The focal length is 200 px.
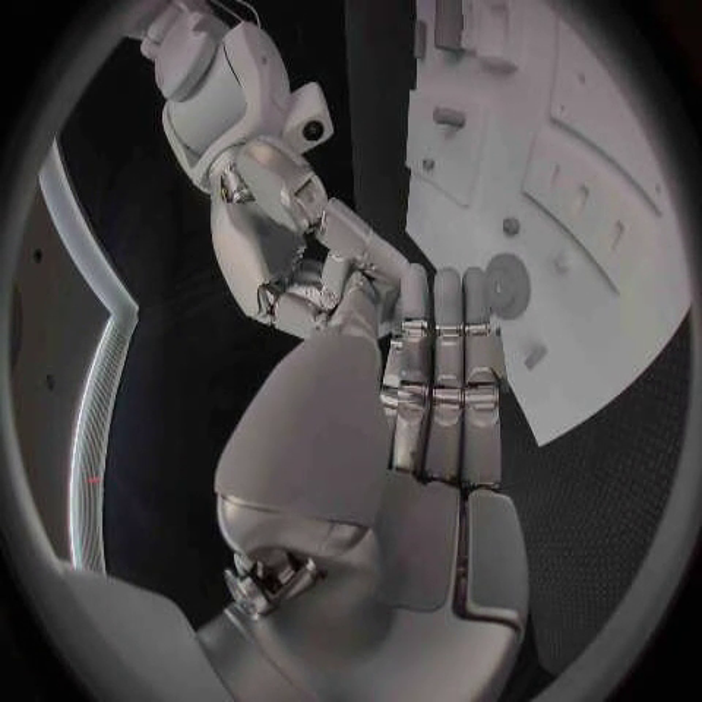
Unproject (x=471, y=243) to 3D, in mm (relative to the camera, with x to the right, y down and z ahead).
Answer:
(152, -112, 216)

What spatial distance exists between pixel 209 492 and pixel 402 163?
100.1cm

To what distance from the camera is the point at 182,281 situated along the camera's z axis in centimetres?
122.6

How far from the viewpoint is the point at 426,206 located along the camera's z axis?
0.927 ft

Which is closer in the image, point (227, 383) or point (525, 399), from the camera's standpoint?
point (525, 399)

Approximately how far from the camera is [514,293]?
163mm

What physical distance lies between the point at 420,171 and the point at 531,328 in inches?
9.23

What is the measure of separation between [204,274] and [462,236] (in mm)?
1640

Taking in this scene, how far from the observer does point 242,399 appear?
73.5cm

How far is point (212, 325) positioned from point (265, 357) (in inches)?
17.68

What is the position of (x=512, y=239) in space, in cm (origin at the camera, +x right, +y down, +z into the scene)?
(16.5, -9.4, 15.4)

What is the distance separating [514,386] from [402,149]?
0.36 meters

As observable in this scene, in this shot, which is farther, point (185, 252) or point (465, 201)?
point (185, 252)

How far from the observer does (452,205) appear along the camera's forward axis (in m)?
0.22

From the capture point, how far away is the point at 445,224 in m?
0.25

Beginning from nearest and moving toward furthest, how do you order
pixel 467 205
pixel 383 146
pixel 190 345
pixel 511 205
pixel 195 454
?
pixel 511 205 < pixel 467 205 < pixel 383 146 < pixel 195 454 < pixel 190 345

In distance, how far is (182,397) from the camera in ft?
2.49

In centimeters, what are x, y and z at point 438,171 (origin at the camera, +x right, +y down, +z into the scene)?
(11.3, -19.5, 21.2)

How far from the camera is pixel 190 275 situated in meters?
1.22

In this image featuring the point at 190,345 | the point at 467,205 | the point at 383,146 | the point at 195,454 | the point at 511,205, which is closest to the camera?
the point at 511,205

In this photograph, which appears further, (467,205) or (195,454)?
(195,454)

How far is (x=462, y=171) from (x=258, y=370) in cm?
85.1

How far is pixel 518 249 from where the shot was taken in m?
0.15
